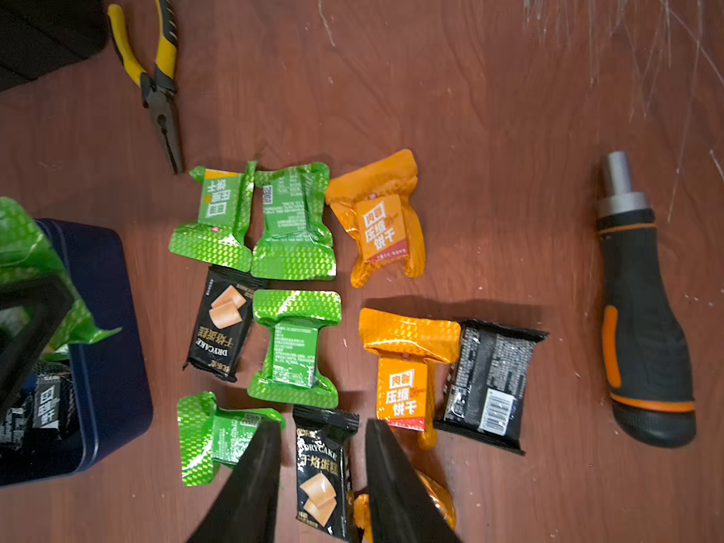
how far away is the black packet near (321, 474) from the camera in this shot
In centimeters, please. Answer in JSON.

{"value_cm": 21.4}

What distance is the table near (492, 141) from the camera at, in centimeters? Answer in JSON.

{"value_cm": 22.5}

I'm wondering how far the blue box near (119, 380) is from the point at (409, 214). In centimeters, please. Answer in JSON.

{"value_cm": 26.1}

